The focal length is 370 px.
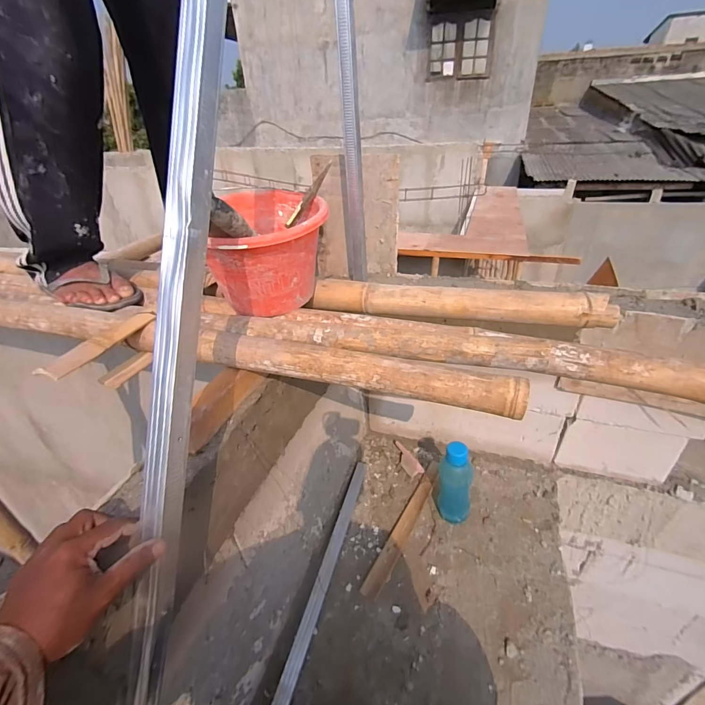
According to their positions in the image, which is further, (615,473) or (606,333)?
(615,473)

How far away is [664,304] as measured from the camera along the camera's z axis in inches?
32.75

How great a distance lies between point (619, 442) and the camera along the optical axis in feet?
3.267

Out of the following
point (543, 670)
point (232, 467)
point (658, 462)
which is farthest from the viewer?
point (658, 462)

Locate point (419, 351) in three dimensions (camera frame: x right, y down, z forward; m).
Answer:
(0.100, -0.003, 0.540)

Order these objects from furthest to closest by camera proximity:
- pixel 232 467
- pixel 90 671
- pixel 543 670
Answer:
1. pixel 543 670
2. pixel 232 467
3. pixel 90 671

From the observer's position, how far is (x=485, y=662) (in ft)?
2.490

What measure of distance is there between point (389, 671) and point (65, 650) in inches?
26.21

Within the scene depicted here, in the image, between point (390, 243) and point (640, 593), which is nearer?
point (390, 243)

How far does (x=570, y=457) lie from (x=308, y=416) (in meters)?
0.811

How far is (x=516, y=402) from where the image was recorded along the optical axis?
17.83 inches

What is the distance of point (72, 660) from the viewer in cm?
36.7

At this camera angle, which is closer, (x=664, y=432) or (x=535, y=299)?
(x=535, y=299)

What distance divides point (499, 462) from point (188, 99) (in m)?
1.183

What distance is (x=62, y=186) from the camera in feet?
2.034

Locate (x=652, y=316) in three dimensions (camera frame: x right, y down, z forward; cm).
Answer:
(67.8, -8.3, 81.0)

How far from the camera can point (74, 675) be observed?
37.1 cm

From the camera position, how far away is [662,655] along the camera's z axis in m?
1.364

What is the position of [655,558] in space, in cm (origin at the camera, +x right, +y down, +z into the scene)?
(96.6, 65.3, 114.7)

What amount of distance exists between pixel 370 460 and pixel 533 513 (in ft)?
1.617

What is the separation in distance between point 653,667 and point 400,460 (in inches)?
53.51

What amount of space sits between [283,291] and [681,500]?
48.20 inches

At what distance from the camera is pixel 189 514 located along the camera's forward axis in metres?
0.498
